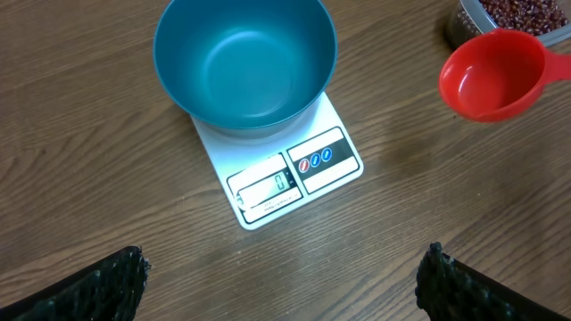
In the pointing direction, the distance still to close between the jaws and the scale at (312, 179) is 8.2 in.
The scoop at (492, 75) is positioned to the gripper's right.
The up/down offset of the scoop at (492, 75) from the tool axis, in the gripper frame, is 1.4 in up.
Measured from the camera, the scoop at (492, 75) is 8.6 in away.
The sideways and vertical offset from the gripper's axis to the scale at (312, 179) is 1.1 in to the right and 3.4 in down.
